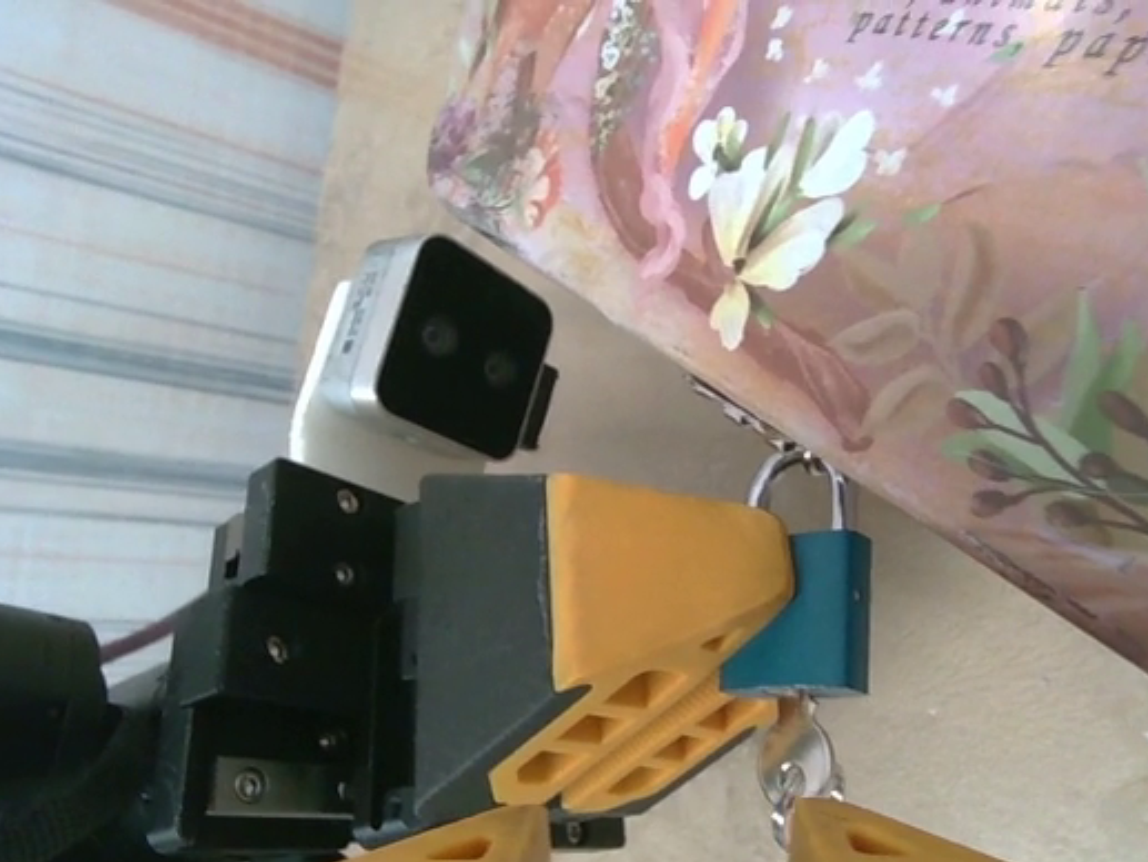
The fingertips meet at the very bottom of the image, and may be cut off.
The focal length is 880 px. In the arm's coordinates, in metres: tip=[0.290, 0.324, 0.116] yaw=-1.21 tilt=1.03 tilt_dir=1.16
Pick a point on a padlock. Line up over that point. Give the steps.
Padlock: at (809, 620)
Going straight down, the gripper lands at: (1108, 777)
Offset right in the picture ≈ -0.014 m
Offset up in the picture ≈ 0.026 m
Picture right, in the arm's axes = (cos(yaw), sin(yaw)) = (cos(-1.21), sin(-1.21)) = (0.353, -0.936)
Picture up, in the arm's axes = (-sin(yaw), cos(yaw)) = (0.936, 0.353)
Move = offset right × picture right + offset up × picture up = -0.014 × (0.353, -0.936) + 0.026 × (0.936, 0.353) = (0.019, 0.022) m
Target = tip + move = (0.290, 0.324) + (0.019, 0.022) = (0.309, 0.346) m
Length of the move = √(0.019² + 0.022²) = 0.029 m
Lined up before the move (within 0.02 m)? 0.029 ≥ 0.02, so no
